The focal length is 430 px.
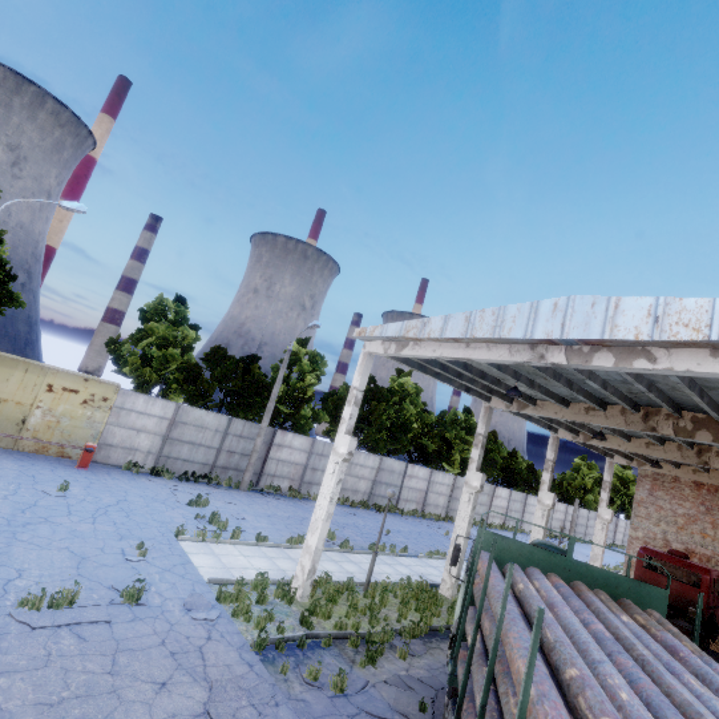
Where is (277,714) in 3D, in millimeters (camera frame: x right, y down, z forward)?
(-1452, 6267, 7822)

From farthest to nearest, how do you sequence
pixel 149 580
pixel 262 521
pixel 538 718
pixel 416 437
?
pixel 416 437, pixel 262 521, pixel 149 580, pixel 538 718

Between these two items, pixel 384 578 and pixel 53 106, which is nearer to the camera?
pixel 384 578

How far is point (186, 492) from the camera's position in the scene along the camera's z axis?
20.7 meters

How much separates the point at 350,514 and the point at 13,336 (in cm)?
7264

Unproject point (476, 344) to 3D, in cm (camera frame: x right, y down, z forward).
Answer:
(294, -38, 1063)

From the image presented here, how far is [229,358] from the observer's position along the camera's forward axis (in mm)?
28656

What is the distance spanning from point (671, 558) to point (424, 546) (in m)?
11.7

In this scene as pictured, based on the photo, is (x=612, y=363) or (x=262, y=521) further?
(x=262, y=521)

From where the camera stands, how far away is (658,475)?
79.9ft

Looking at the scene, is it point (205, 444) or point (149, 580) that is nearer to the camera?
point (149, 580)

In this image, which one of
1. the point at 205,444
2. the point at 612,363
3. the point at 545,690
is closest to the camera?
the point at 545,690

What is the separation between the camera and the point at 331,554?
701 inches

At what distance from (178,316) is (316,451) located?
1775 cm

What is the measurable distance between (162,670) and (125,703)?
41.0 inches

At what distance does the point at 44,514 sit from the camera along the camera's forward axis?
1330 cm

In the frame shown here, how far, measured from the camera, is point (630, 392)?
12.7m

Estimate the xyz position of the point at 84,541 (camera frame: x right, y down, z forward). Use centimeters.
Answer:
(-775, 512, 1232)

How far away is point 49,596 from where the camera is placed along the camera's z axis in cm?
929

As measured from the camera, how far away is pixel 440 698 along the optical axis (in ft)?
31.7

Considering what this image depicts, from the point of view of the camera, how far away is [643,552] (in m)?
20.7

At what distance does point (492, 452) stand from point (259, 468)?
95.0ft

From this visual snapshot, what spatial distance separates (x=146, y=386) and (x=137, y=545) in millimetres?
19014
